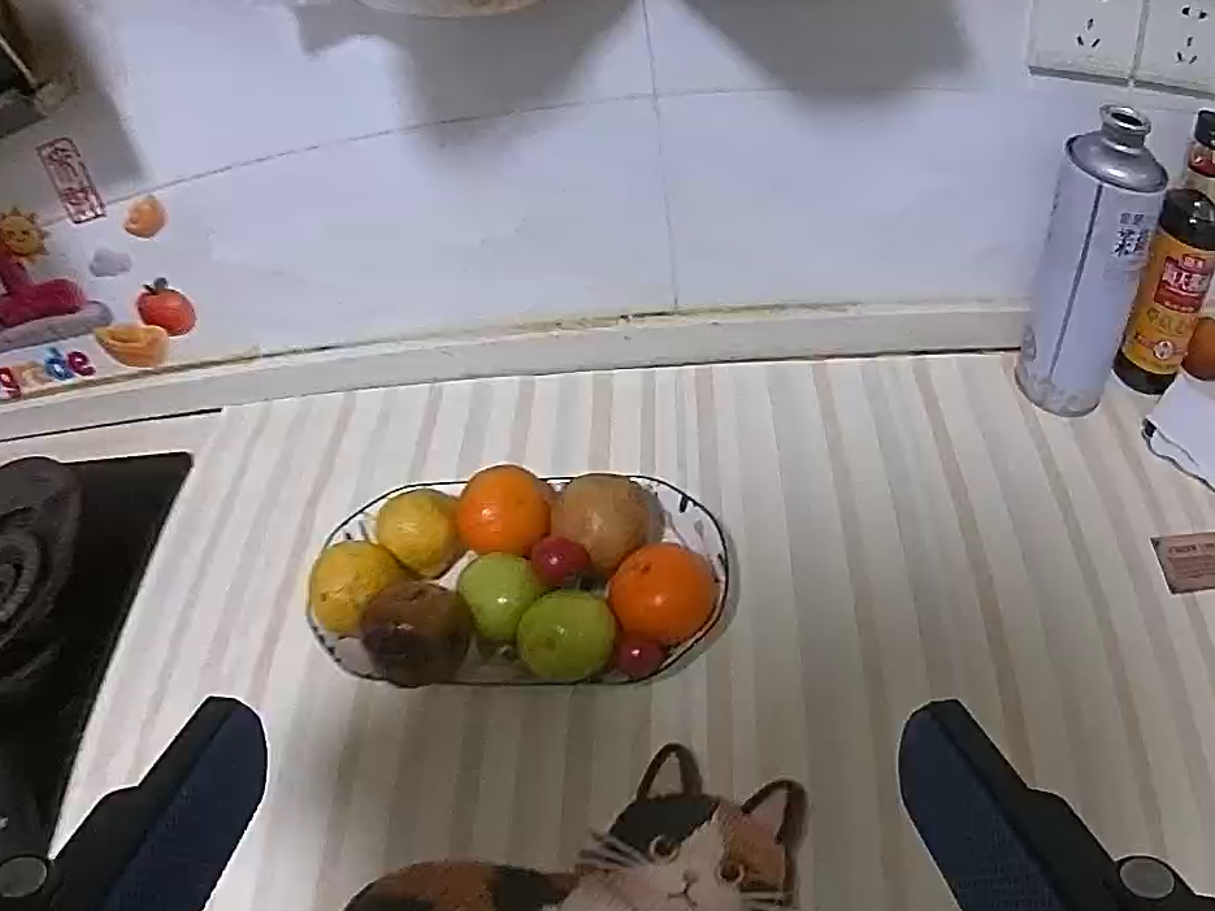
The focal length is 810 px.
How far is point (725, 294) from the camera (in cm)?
62.0
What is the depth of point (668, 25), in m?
0.45
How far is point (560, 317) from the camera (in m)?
0.65
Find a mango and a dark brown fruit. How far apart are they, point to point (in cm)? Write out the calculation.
Mango: pixel (603, 517), depth ≈ 48.4 cm
Dark brown fruit: pixel (417, 625), depth ≈ 43.4 cm
Offset in the image plane ≈ 11.9 cm
Depth offset = 48.4 - 43.4 = 5.0 cm
Total distance = sqrt(offset in the image plane^2 + depth offset^2) = sqrt(11.9^2 + 5.0^2) = 12.9 cm
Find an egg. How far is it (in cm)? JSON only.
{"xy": [1207, 348], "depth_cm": 52.9}
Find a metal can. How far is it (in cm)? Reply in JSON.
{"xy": [1090, 261], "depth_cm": 46.0}
